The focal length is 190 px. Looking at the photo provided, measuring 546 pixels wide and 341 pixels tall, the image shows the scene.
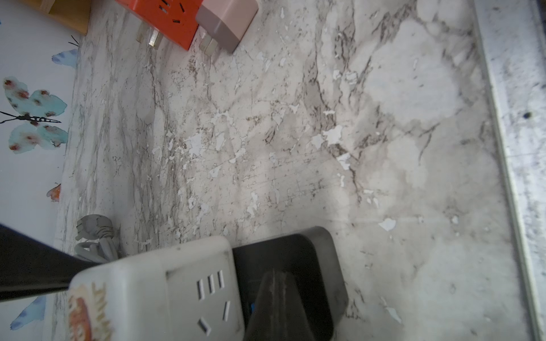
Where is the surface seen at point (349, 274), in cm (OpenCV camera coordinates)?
(4.4, 5.7, 11.5)

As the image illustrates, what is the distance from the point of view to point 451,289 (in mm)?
92

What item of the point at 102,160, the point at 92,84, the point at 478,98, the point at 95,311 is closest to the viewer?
the point at 95,311

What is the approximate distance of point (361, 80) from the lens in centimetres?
12.5

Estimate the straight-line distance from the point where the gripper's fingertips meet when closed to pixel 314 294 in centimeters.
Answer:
2.0

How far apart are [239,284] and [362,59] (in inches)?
6.17

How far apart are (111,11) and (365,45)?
0.518 metres

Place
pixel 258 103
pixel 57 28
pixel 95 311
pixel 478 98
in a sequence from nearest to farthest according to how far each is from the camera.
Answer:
pixel 95 311 < pixel 478 98 < pixel 258 103 < pixel 57 28

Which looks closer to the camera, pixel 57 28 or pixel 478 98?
pixel 478 98

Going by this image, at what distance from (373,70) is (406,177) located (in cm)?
6.6

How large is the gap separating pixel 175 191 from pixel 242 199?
0.097 metres

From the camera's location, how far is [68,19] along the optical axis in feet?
1.406

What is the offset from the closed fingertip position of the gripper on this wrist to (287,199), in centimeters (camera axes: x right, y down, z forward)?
(0.9, -3.2, 4.6)

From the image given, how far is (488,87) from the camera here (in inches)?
3.71

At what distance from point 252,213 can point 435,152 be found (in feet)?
0.405

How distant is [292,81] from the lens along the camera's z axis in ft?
0.496

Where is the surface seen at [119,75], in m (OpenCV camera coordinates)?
(-0.269, -0.158, 0.329)

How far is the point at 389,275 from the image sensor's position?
105mm

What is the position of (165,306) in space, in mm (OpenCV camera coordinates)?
(-46, 51, 79)

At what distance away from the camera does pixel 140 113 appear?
273mm

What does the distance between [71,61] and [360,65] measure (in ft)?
2.273

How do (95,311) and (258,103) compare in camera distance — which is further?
(258,103)

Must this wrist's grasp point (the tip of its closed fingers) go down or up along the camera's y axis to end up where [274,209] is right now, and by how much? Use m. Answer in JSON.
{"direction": "up", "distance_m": 0.025}

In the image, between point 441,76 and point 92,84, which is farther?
point 92,84

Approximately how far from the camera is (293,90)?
15.0cm

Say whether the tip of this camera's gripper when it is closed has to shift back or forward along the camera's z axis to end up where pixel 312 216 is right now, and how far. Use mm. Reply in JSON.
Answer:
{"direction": "forward", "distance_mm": 35}

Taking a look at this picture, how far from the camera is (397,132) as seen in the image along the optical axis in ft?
0.366
